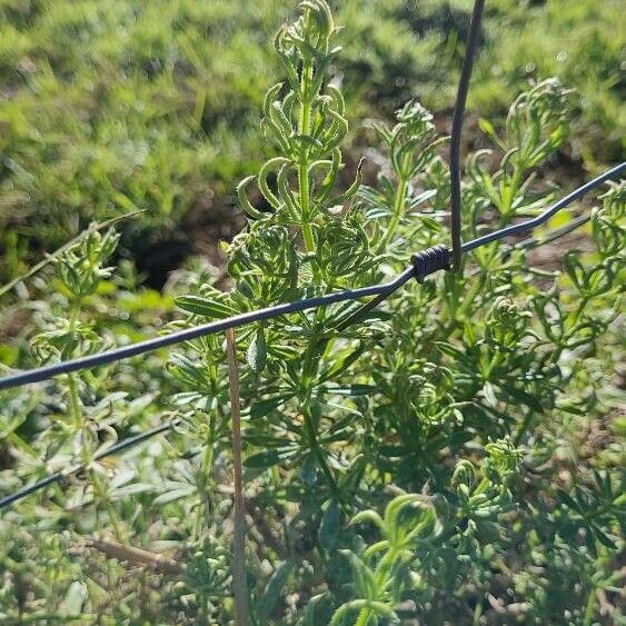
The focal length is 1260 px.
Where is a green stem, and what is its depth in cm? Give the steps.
Position in the image: (305, 166)
Endpoints: (305, 61), (314, 277)
Span in the image = sqrt((314 - 305)**2 + (277 - 61)**2) = 216 px
True span ~ 11.7 cm
Depth = focal length * true span / span in the image = 1260 * 11.7 / 216 = 68.2 cm
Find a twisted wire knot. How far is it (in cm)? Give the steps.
Position in the image: (430, 261)
Endpoints: (414, 271), (449, 250)
Span in the image = sqrt((449 - 414)**2 + (271 - 250)**2) = 41 px
True span ~ 2.3 cm
Depth = focal length * true span / span in the image = 1260 * 2.3 / 41 = 70.7 cm
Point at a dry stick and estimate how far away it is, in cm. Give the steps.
Position in the image: (239, 488)
Endpoints: (230, 328), (241, 624)
Span in the image = sqrt((241 - 230)**2 + (624 - 328)**2) = 296 px
True span ~ 17.0 cm
Depth = focal length * true span / span in the image = 1260 * 17.0 / 296 = 72.4 cm
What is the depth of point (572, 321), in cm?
81.4
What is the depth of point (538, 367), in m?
0.816
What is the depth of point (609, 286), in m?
0.791
